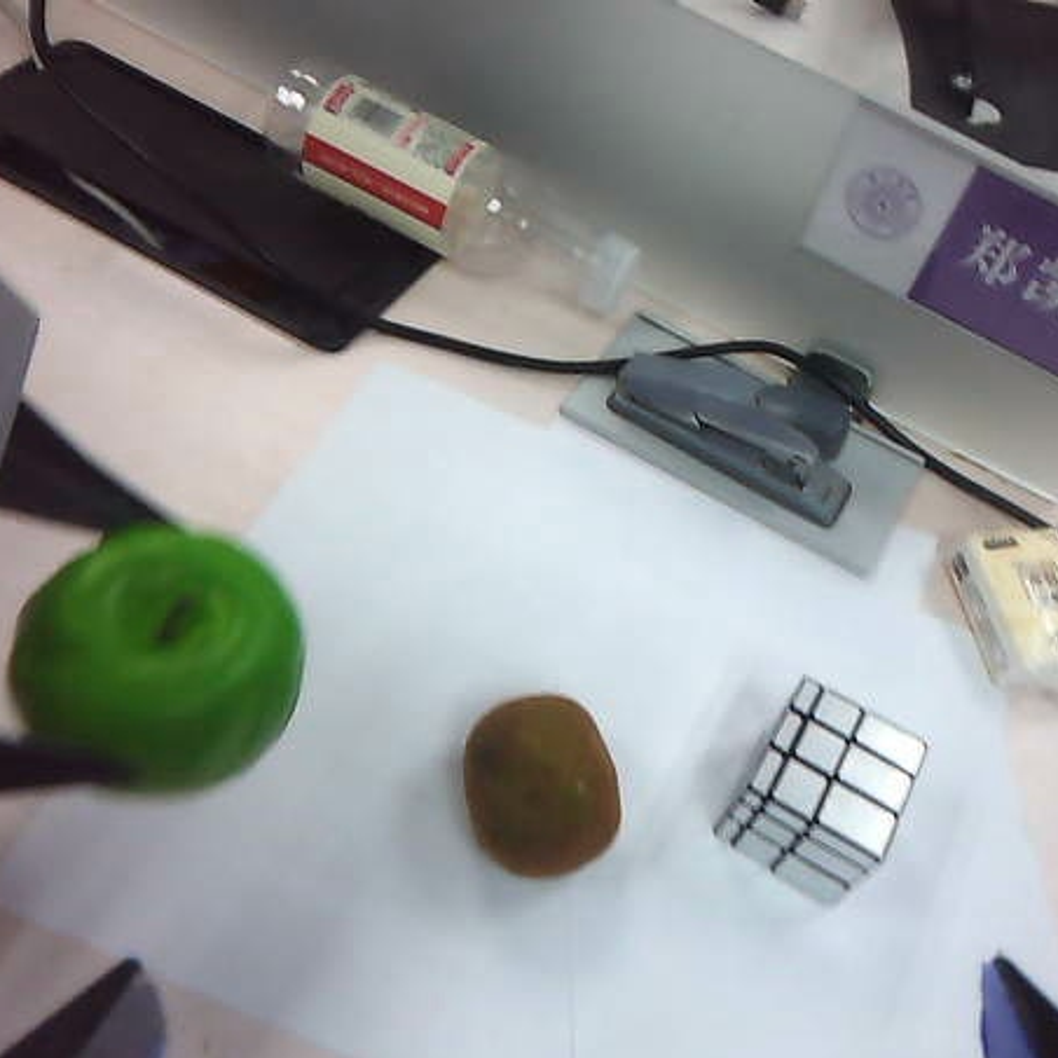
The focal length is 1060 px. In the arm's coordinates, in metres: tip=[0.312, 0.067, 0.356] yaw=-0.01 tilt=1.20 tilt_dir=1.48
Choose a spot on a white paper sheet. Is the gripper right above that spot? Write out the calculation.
White paper sheet: pixel (607, 939)
Where the gripper would land: below the picture
Error right in the picture ≈ 0.050 m
Error up in the picture ≈ 0.105 m
Picture right, in the arm's axes = (cos(yaw), sin(yaw)) = (cos(-0.01), sin(-0.01)) = (1.000, -0.010)
Picture up, in the arm's axes = (-sin(yaw), cos(yaw)) = (0.010, 1.000)
Move = error right × picture right + error up × picture up = 0.050 × (1.000, -0.010) + 0.105 × (0.010, 1.000) = (0.051, 0.104) m
Goal = tip + move = (0.312, 0.067) + (0.051, 0.104) = (0.363, 0.171) m
Distance to move = √(0.051² + 0.104²) = 0.116 m
Lined up (within 0.02 m)? 0.116 ≥ 0.02, so no
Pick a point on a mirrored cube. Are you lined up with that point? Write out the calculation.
Mirrored cube: pixel (822, 792)
Where the gripper would land: below the picture
Error right in the picture ≈ 0.122 m
Error up in the picture ≈ 0.147 m
Picture right, in the arm's axes = (cos(yaw), sin(yaw)) = (cos(-0.01), sin(-0.01)) = (1.000, -0.010)
Picture up, in the arm's axes = (-sin(yaw), cos(yaw)) = (0.010, 1.000)
Move = error right × picture right + error up × picture up = 0.122 × (1.000, -0.010) + 0.147 × (0.010, 1.000) = (0.123, 0.146) m
Goal = tip + move = (0.312, 0.067) + (0.123, 0.146) = (0.435, 0.213) m
Distance to move = √(0.123² + 0.146²) = 0.191 m
Lined up (within 0.02 m)? 0.191 ≥ 0.02, so no
